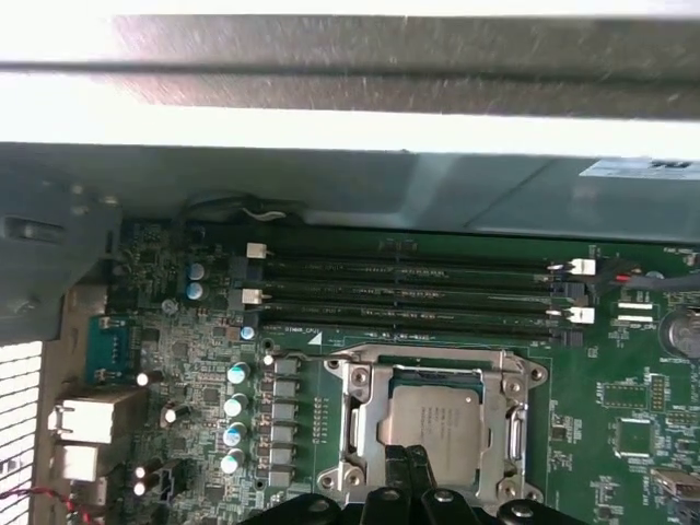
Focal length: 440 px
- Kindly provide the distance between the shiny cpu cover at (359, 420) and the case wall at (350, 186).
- I'd say 107 millimetres.
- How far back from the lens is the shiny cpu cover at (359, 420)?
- Approximately 197 millimetres.
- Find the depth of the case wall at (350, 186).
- The case wall at (350, 186) sits about 153 millimetres away.
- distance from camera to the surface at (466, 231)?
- I'd say 196 millimetres.
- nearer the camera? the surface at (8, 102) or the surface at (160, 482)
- It looks like the surface at (8, 102) is nearer.
